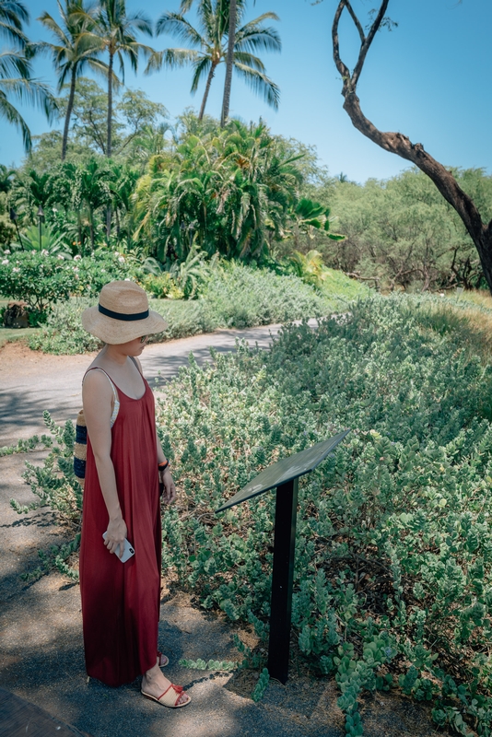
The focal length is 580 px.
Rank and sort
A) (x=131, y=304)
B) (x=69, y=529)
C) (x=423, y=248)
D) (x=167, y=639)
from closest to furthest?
(x=131, y=304) → (x=167, y=639) → (x=69, y=529) → (x=423, y=248)

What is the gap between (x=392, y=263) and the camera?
95.1 ft

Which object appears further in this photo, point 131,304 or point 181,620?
point 181,620

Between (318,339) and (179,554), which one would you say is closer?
(179,554)

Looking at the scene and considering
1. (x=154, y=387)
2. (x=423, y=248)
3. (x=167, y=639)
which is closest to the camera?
(x=167, y=639)

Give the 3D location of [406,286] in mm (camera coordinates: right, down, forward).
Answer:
(7962, -4038, 28828)

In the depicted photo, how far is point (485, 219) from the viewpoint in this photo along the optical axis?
24.9 meters

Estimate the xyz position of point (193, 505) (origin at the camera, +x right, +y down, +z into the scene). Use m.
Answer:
(-0.34, 0.89, 3.79)

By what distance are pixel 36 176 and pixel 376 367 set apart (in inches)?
706

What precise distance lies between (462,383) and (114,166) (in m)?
17.6

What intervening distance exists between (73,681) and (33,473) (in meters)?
2.08

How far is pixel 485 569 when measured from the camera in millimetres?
2922

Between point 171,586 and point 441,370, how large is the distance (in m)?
3.88

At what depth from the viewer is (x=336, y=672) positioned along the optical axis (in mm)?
2479

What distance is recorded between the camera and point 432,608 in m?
2.53

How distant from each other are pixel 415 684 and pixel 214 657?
0.88 metres

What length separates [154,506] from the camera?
2.47m

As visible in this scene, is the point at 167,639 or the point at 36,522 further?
the point at 36,522

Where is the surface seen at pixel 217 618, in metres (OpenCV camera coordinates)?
(-0.14, 1.25, 2.90)

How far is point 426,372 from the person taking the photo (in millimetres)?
5918

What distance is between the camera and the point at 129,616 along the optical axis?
2.30 m

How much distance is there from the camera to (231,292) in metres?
14.7

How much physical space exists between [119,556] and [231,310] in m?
11.0
